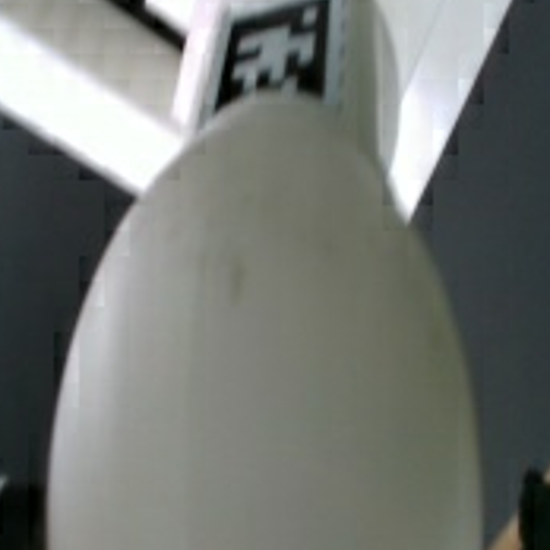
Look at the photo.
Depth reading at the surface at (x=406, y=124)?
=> about 0.176 m
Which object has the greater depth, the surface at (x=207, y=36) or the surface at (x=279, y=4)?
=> the surface at (x=207, y=36)
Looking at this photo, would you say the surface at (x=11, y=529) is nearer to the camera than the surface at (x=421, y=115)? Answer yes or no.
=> yes
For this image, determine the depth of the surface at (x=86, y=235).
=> about 0.234 m
